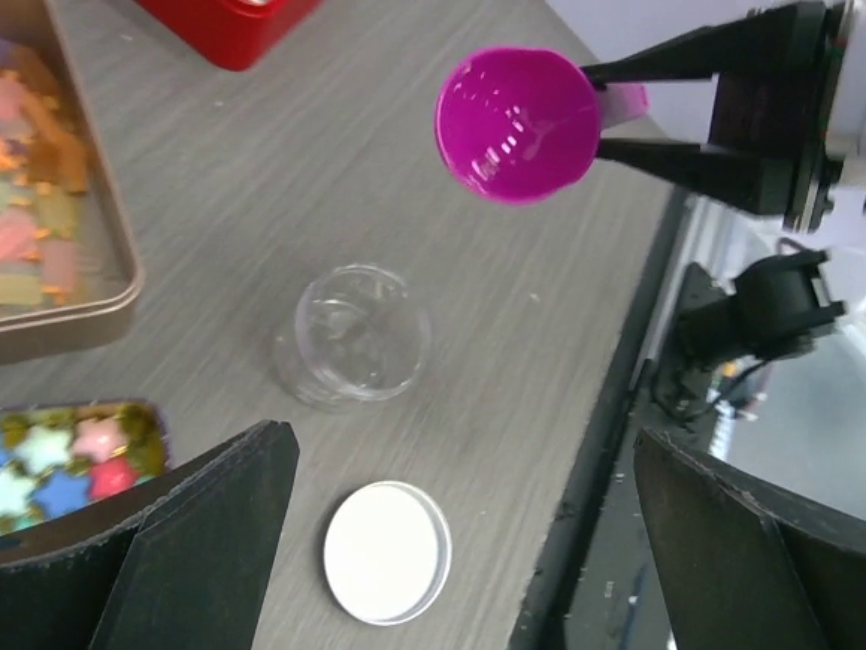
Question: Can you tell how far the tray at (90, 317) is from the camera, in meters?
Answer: 0.273 meters

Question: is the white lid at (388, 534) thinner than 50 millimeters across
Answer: no

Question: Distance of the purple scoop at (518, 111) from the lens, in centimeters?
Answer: 26.2 centimeters

